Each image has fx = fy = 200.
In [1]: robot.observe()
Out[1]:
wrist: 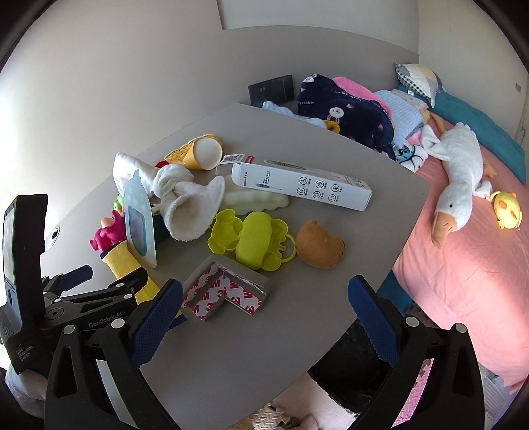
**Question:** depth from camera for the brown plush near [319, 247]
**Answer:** 16.8cm or so.

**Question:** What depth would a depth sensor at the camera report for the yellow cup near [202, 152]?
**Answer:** Approximately 27.9cm.

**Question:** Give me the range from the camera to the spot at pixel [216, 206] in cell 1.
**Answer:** Its depth is about 19.8cm.

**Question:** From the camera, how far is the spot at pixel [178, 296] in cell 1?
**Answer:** Close to 9.9cm.

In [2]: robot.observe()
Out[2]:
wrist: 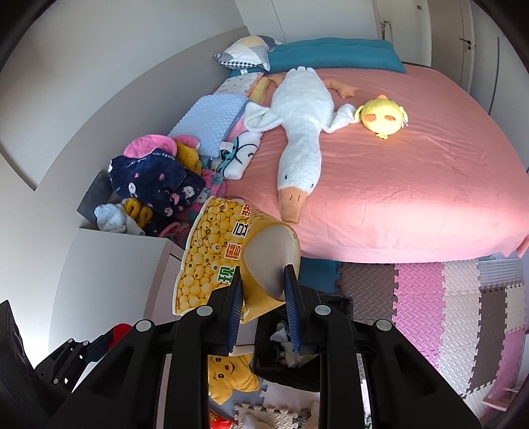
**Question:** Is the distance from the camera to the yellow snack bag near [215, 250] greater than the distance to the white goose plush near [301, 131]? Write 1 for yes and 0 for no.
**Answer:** 0

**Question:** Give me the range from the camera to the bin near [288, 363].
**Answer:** 70.9cm or so.

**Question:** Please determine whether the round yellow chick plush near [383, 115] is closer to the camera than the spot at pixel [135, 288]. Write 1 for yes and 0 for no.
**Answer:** 0

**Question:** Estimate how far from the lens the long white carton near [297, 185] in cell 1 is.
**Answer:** It's roughly 20.0cm from the lens.

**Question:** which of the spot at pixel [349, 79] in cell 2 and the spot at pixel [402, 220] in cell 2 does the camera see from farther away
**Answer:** I think the spot at pixel [349, 79] in cell 2.

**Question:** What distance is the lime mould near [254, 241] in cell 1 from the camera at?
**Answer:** Roughly 17.6cm.

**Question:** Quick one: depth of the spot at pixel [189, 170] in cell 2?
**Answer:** About 57.2cm.

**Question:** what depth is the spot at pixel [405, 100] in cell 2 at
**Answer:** Looks like 75.2cm.

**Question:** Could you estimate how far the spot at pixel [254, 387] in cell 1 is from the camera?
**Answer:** Around 12.4cm.

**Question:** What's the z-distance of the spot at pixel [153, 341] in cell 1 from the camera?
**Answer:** That's 6.9cm.

